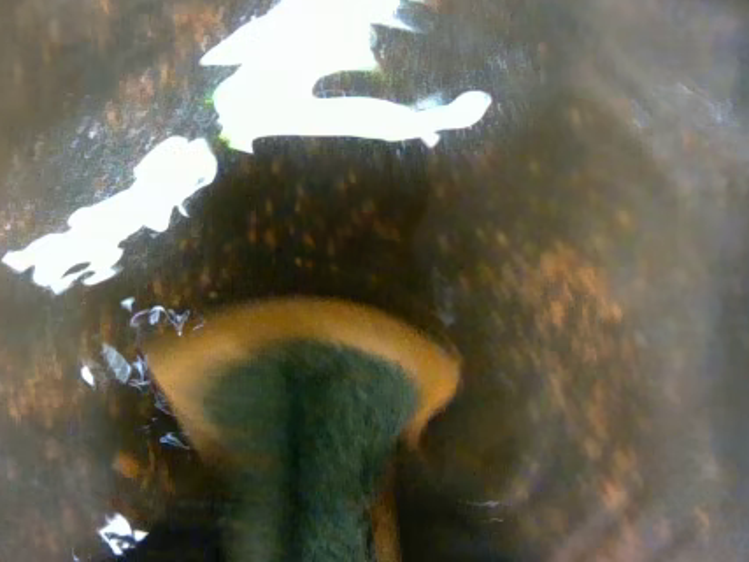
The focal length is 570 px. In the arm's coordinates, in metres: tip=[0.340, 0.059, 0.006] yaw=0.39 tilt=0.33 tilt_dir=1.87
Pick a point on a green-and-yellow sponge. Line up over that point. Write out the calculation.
Green-and-yellow sponge: at (307, 413)
Where the gripper would land: (309, 452)
Error right in the picture ≈ -0.001 m
Error up in the picture ≈ 0.014 m
Picture right, in the arm's axes = (cos(yaw), sin(yaw)) = (cos(0.39), sin(0.39)) = (0.925, 0.380)
Picture up, in the arm's axes = (-sin(yaw), cos(yaw)) = (-0.380, 0.925)
Move = error right × picture right + error up × picture up = -0.001 × (0.925, 0.380) + 0.014 × (-0.380, 0.925) = (-0.006, 0.013) m
Goal = tip + move = (0.340, 0.059) + (-0.006, 0.013) = (0.334, 0.072) m
Length of the move = √((-0.006)² + 0.013²) = 0.014 m
Lined up already (within 0.02 m)? 0.014 < 0.02, so yes
